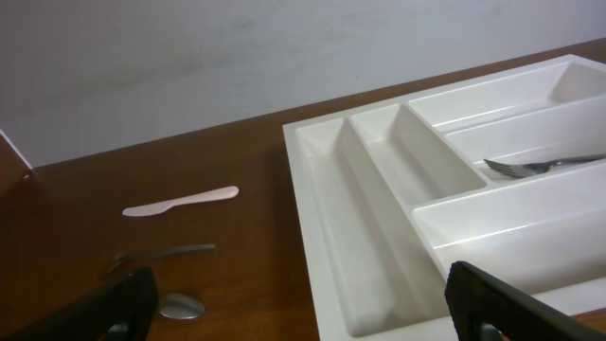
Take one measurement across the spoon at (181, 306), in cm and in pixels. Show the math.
Actual span ≈ 2.1 cm
Opposite edges: (181, 295), (181, 318)
Span in the image = 318 − 295 = 23 px
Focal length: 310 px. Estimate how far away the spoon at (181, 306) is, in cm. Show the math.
Depth = focal length × actual span ÷ span in the image = 310 × 2.1 ÷ 23 = 28.3 cm
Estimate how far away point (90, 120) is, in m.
0.584
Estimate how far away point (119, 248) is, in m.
0.374
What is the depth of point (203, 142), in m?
0.568
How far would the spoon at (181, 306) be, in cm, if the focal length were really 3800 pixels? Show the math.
Depth = focal length × actual span ÷ span in the image = 3800 × 2.1 ÷ 23 = 347.0 cm
